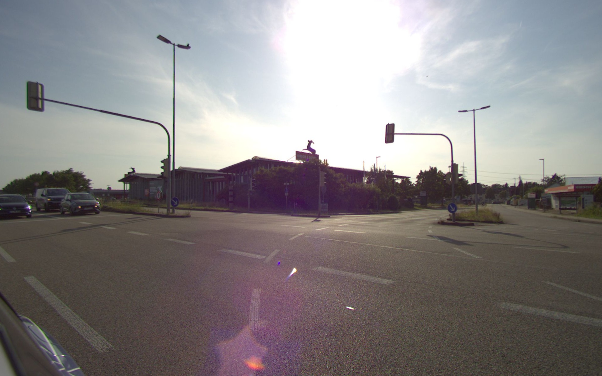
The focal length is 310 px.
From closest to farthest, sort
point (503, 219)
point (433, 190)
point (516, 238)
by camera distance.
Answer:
point (516, 238) < point (503, 219) < point (433, 190)

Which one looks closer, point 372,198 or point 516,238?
point 516,238

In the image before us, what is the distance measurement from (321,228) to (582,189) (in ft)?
173

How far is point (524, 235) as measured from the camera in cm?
1223

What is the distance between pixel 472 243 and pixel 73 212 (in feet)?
75.2

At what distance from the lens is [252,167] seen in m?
58.6

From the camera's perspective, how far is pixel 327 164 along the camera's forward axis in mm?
37342

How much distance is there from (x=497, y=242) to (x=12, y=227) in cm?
2002

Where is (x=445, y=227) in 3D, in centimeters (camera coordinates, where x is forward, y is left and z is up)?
(1543, -737, -196)

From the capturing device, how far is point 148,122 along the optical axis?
1876 cm

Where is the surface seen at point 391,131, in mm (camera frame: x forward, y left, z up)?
(21229, -6484, 3645)

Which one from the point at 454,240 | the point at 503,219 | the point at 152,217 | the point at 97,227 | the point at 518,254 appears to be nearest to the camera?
the point at 518,254

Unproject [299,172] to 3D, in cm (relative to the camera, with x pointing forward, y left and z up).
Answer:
(3774, -40, 165)

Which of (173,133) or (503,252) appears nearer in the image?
(503,252)

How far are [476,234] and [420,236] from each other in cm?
304

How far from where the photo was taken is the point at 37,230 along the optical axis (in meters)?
12.9

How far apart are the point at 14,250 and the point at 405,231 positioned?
1260cm

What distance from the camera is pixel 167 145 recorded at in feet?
64.1

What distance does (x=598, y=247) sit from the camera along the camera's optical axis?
349 inches

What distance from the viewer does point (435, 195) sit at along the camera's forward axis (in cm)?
7938

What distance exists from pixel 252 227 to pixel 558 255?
9.96 meters

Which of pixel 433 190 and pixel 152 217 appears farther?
pixel 433 190

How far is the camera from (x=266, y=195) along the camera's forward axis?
122 ft
